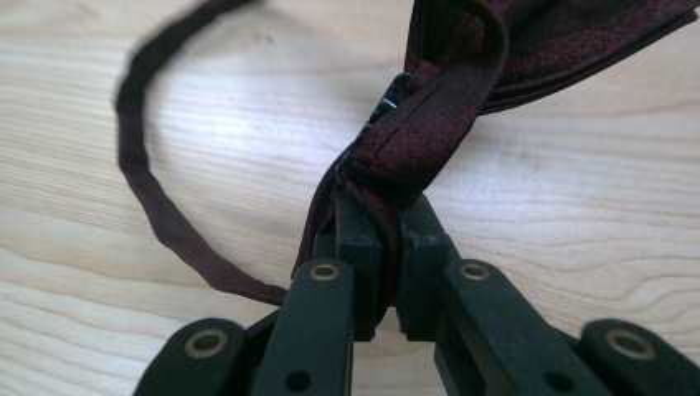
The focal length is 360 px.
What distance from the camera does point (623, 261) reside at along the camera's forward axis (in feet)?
0.434

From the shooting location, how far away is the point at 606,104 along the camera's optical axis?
138 mm

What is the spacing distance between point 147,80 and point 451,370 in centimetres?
16.3

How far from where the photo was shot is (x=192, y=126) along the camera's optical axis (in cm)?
15.3

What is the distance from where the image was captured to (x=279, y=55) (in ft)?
0.497

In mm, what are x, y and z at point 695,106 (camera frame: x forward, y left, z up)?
(134, -130, 34)

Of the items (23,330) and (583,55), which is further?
(23,330)

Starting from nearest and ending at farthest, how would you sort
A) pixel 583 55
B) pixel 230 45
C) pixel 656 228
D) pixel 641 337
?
pixel 641 337 → pixel 583 55 → pixel 656 228 → pixel 230 45

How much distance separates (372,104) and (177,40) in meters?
0.091

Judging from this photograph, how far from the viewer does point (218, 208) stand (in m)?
0.148

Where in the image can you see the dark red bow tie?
(428,124)

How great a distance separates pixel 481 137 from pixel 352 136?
0.051 meters

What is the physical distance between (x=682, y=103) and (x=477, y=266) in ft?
0.413

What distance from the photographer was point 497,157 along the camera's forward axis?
5.50 inches

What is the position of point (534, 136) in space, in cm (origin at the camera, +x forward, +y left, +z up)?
(13.9, -7.2, 2.4)

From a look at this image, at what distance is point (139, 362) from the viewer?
0.146 m

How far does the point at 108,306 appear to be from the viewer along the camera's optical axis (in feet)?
0.489

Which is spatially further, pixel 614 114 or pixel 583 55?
pixel 614 114
